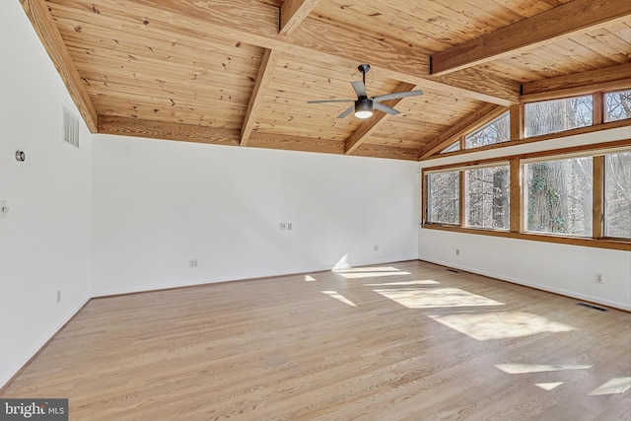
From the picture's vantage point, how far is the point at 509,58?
146 inches

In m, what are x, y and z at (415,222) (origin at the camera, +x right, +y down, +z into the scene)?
(2.27, 0.27, 6.68)

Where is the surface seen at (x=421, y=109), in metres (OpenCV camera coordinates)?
(1.80, -1.71, 5.02)

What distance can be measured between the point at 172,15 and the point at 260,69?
1.19m

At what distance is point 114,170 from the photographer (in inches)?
162

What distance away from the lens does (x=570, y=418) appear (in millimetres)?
1800

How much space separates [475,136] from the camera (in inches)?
218

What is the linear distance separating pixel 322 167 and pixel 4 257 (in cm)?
444

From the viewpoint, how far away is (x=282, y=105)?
14.4 feet

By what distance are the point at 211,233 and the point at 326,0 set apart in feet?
11.6

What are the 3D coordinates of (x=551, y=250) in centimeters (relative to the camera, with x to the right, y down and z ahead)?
(348, 60, 434)

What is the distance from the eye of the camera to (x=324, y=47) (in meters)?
2.97

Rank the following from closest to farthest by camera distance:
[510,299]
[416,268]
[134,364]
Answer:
[134,364] → [510,299] → [416,268]

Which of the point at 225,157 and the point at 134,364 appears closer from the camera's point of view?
the point at 134,364

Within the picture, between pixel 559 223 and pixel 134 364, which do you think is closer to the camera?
pixel 134 364

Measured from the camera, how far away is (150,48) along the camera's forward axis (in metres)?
3.08

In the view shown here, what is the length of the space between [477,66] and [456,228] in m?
3.00

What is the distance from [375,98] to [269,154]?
2489 mm

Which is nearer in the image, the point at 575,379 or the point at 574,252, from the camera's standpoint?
the point at 575,379

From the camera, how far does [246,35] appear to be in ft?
8.70

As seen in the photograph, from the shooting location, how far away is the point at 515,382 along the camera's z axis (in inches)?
85.1

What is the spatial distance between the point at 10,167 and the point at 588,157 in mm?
6144

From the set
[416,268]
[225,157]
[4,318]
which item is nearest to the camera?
[4,318]
